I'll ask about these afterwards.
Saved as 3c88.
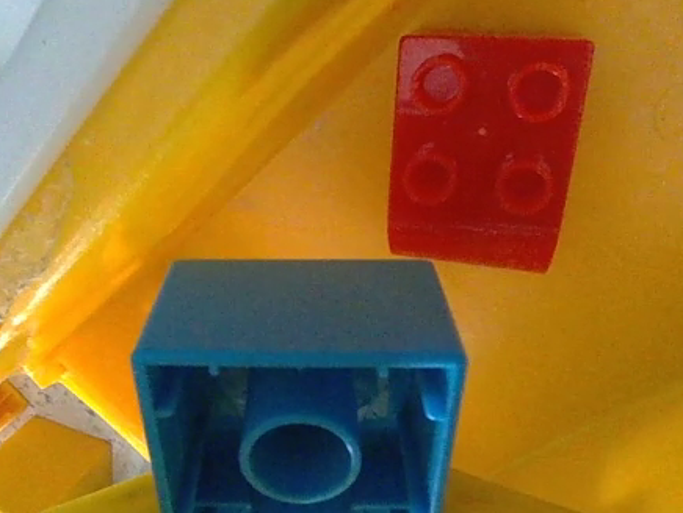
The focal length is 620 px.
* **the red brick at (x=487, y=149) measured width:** 3.1 centimetres.
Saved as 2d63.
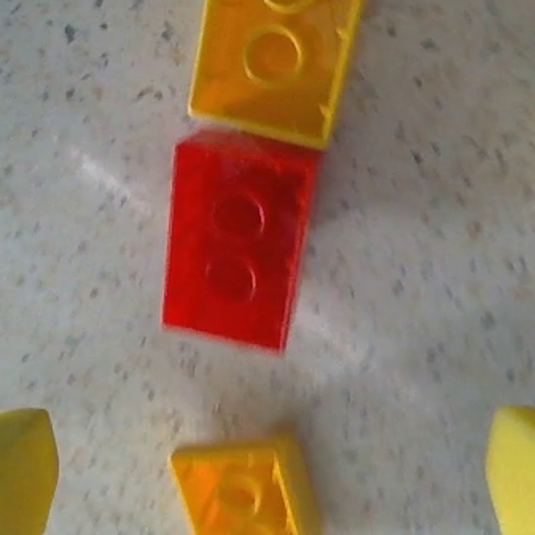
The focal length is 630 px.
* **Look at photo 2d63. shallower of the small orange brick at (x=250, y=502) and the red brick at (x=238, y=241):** The red brick.
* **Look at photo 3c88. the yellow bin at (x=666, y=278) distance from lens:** 12.5 centimetres.
